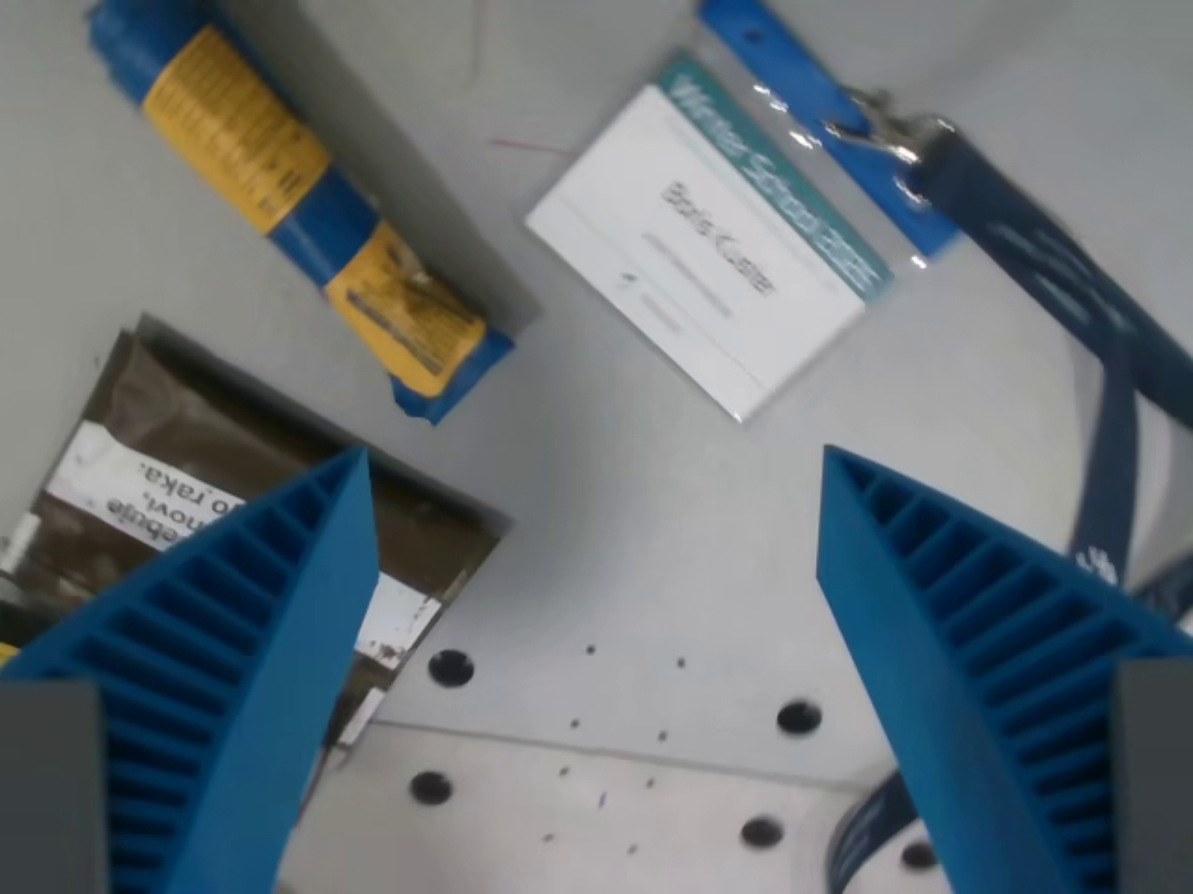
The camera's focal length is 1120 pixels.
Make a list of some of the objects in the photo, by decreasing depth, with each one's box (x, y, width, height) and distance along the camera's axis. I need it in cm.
- brown tobacco pouch: [0, 324, 500, 419], 38.6 cm
- white name badge: [528, 56, 363, 363], 36.4 cm
- dark blue lanyard: [828, 95, 365, 799], 35.5 cm
- blue yellow wrapped tube: [91, 0, 422, 423], 31.2 cm

